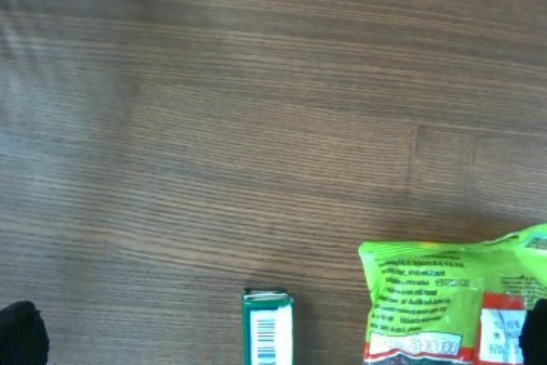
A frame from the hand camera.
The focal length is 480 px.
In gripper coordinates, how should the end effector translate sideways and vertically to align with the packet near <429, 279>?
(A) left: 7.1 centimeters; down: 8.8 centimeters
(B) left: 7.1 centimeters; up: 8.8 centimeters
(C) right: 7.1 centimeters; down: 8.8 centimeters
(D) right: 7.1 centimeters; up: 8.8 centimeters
(C)
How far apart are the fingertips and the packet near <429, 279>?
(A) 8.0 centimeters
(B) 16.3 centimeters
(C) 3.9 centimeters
(B)
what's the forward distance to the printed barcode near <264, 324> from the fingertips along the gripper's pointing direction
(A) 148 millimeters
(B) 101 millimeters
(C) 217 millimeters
(B)
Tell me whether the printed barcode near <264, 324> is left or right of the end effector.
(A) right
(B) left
(B)
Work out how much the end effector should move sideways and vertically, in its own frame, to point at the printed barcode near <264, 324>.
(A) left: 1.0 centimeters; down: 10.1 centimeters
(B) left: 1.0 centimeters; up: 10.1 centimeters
(A)
